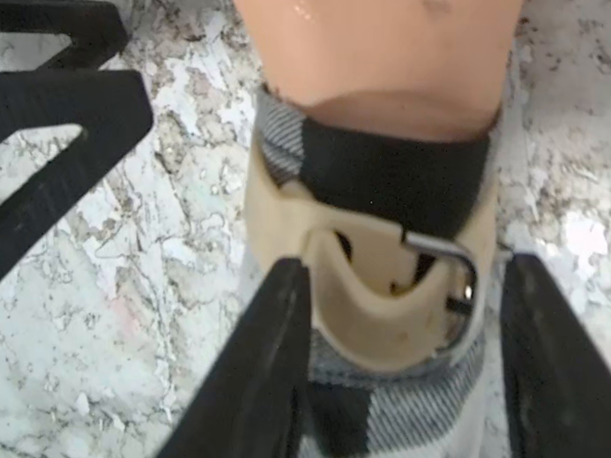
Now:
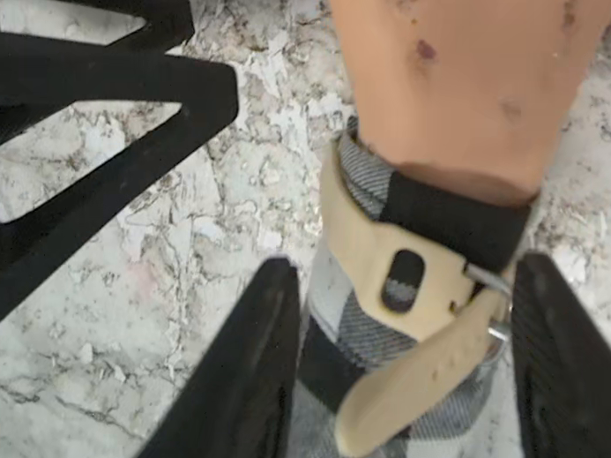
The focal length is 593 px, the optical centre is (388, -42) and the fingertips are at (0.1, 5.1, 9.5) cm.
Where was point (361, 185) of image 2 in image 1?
[275, 143]
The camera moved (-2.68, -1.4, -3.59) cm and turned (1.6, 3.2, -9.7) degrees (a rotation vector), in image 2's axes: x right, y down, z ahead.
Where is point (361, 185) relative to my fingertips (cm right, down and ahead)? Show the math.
Match in image 1: (275, 143)
Lens distortion: small
With the camera's turn undone = (275, 143) rotated by (-1.6, -3.2, 9.7) degrees = (207, 139)
Parallax in x = 207 - 361 = -154 px
Pixels from centre = 207 - 388 = -181 px
Depth = (focal length * move right - pixels from centre * move ahead) / parallax = (593 * (-2.68) - (-181) * (-3.59)) / (-154) = (-1589.24 - 649.79) / (-154) = -2239.03 / (-154) = 14.5 cm
Right of the camera ~ -0.7 cm
Down from the camera ~ 5.2 cm
Offset = (right, down, depth) - fingertips = (-0.7, 5.2, 14.5) - (0.1, 5.1, 9.5) = (-0.8, 0.1, 5.0) cm
Would the fingertips close on that exact spot? no
